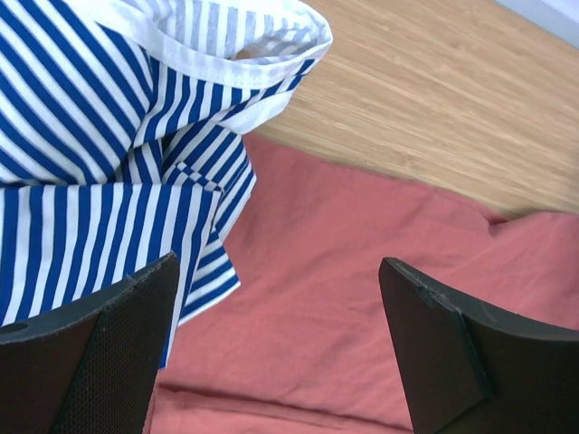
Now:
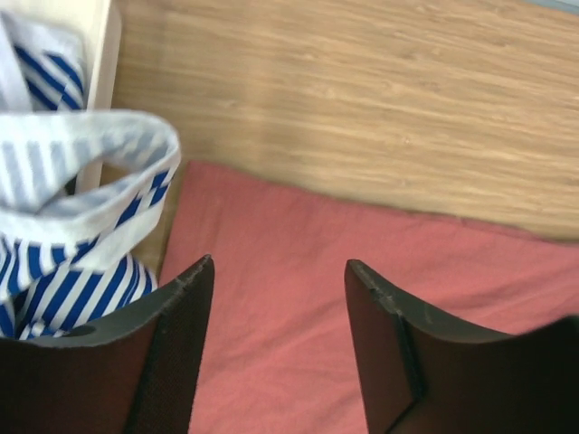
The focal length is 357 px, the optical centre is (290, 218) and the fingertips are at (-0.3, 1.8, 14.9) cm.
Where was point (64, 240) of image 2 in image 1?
[245, 84]
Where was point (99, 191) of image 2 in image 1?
[269, 58]
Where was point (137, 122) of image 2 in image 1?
[306, 15]
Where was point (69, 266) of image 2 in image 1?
[219, 120]
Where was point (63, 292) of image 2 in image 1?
[206, 143]
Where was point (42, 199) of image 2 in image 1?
[226, 55]
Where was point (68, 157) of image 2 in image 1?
[257, 26]
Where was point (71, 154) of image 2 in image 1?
[260, 24]
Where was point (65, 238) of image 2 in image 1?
[247, 82]
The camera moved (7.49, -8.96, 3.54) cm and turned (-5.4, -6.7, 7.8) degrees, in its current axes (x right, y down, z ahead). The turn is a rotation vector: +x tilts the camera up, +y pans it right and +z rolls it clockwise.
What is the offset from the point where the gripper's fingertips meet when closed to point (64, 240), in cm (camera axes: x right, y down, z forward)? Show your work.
Same point in image 1: (245, 84)
Lens distortion: small
Without the rotation = (245, 84) rotated by (5.4, 6.7, -7.8) degrees = (265, 51)
Shift in x = 265 − 64 = 201 px
Pixels from centre = 265 − 290 = -25 px
Depth = (focal length × move right − pixels from centre × move ahead) / shift = (357 × 7.49 − (-25) × 3.54) / 201 = (2673.93 − (-88.5)) / 201 = 2762.43 / 201 = 13.7 cm
Right of the camera = (x − centre x) × depth / focal length = (64 − 290) × 13.7 / 357 = -8.7 cm
Down from the camera = (y − centre y) × depth / focal length = (240 − 218) × 13.7 / 357 = 0.8 cm
From the fingertips = (right, down, depth) − fingertips = (-8.7, 0.8, 13.7) − (-0.3, 1.8, 14.9) = (-8.4, -1.0, -1.2) cm
Between the fingers? no
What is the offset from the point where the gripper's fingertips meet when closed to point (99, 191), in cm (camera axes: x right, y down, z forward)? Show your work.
Same point in image 1: (269, 58)
Lens distortion: small
Without the rotation = (269, 58) rotated by (5.4, 6.7, -7.8) degrees = (286, 18)
Shift in x = 286 − 99 = 187 px
Pixels from centre = 286 − 290 = -4 px
Depth = (focal length × move right − pixels from centre × move ahead) / shift = (357 × 7.49 − (-4) × 3.54) / 187 = (2673.93 − (-14.16)) / 187 = 2688.09 / 187 = 14.4 cm
Right of the camera = (x − centre x) × depth / focal length = (99 − 290) × 14.4 / 357 = -7.7 cm
Down from the camera = (y − centre y) × depth / focal length = (191 − 218) × 14.4 / 357 = -1.1 cm
From the fingertips = (right, down, depth) − fingertips = (-7.7, -1.1, 14.4) − (-0.3, 1.8, 14.9) = (-7.4, -2.9, -0.5) cm
Between the fingers? no
